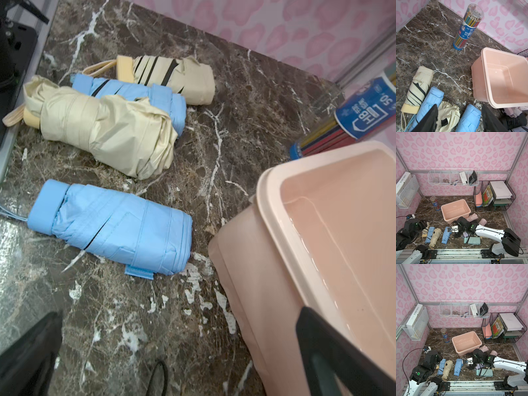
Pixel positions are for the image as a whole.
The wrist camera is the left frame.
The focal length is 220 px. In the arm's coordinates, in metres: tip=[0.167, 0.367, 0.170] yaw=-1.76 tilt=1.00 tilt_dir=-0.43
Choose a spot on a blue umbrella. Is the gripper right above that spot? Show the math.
Blue umbrella: pixel (115, 230)
Going straight down, the gripper lands at: (120, 326)
Error right in the image ≈ -0.020 m
Error up in the image ≈ 0.079 m
Image right, in the arm's axes = (cos(yaw), sin(yaw)) = (cos(-1.76), sin(-1.76)) = (-0.188, -0.982)
Image up, in the arm's axes = (-sin(yaw), cos(yaw)) = (0.982, -0.188)
Move = error right · image right + error up · image up = -0.020 · (-0.188, -0.982) + 0.079 · (0.982, -0.188) = (0.081, 0.005) m
Goal = tip + move = (0.167, 0.367) + (0.081, 0.005) = (0.248, 0.372) m
Length of the move = √(0.081² + 0.005²) = 0.081 m
Lined up (within 0.02 m)? 0.081 ≥ 0.02, so no
